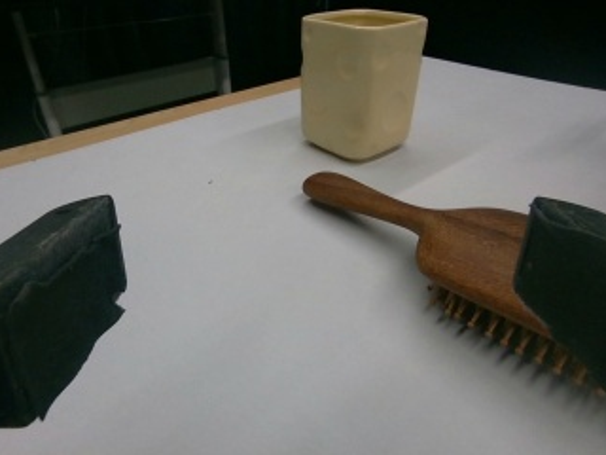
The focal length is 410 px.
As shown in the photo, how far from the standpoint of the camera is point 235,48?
1.838 meters

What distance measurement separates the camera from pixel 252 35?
185.7 centimetres

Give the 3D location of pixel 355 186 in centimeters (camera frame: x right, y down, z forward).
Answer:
(3.5, -2.8, 27.9)

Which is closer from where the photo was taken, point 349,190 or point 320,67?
point 349,190

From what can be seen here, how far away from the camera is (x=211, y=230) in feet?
0.913

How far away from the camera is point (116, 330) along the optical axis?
8.03 inches

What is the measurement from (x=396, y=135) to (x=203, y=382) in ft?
0.894

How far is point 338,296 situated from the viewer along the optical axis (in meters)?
0.228

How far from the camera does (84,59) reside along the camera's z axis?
1580 millimetres

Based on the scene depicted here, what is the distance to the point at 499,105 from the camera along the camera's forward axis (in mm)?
492

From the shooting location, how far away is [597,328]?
71mm

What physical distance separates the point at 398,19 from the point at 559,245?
0.330m

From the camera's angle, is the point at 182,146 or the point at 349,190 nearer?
the point at 349,190

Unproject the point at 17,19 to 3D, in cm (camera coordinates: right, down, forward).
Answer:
(-93.5, -68.1, 131.2)

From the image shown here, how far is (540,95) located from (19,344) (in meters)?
0.603

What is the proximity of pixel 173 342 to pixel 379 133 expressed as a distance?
9.44 inches

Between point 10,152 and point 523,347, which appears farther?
point 10,152
